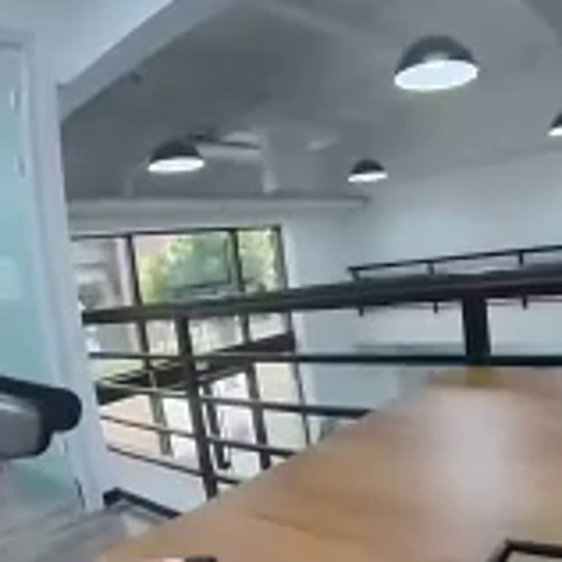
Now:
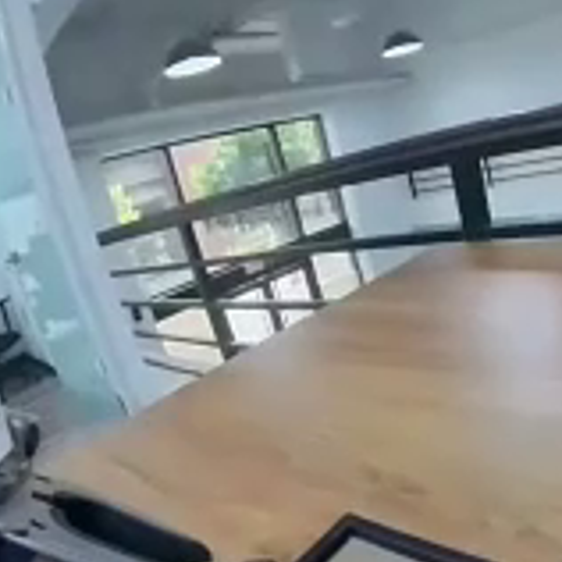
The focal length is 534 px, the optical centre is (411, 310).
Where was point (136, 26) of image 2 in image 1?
[127, 117]
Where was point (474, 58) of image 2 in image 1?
[432, 192]
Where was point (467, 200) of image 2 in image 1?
[472, 332]
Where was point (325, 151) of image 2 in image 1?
[277, 261]
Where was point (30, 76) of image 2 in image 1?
[45, 152]
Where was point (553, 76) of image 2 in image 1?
[504, 217]
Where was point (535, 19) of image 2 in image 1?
[492, 163]
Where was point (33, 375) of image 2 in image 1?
out of view
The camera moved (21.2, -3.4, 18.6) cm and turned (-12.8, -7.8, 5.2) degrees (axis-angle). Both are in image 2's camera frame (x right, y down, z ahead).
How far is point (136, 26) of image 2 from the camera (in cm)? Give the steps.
In image 1: (127, 117)
Lens distortion: too large to triangulate
Depth ≈ 421.4 cm
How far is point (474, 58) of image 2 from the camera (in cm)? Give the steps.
In image 1: (432, 192)
Lens distortion: too large to triangulate
Depth ≈ 597.9 cm
